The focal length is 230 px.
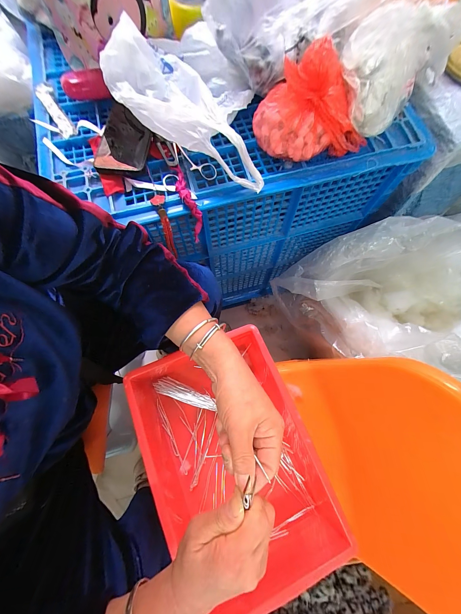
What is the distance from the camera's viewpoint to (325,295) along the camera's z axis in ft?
1.69

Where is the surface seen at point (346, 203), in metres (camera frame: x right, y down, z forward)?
(0.242, -0.214, 0.498)

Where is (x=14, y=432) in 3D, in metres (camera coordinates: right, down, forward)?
(-0.237, 0.139, 0.252)

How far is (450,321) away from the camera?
1.984ft

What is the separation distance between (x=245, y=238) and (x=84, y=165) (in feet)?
1.00

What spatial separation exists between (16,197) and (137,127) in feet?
1.23

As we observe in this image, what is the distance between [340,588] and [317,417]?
1.625 ft

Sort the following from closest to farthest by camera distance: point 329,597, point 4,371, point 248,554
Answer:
point 248,554 < point 4,371 < point 329,597

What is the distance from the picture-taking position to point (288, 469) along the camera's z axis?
42.7 centimetres

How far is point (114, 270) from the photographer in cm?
30.7

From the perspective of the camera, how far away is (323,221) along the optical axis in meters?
0.53

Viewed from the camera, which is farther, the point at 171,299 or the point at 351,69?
the point at 351,69

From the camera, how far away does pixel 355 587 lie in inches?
22.08

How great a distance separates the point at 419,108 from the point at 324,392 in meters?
0.57

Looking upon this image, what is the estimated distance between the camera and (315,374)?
1.451 feet

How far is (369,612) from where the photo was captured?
1.812 ft

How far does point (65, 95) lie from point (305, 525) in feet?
2.90

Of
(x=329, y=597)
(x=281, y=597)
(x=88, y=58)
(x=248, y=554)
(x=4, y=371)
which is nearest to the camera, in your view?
(x=248, y=554)

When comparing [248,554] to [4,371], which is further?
[4,371]

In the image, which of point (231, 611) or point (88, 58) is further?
point (88, 58)

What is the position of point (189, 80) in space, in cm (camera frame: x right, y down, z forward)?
(-6.2, -34.7, 37.1)

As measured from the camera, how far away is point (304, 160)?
1.278 ft

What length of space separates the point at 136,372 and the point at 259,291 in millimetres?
532
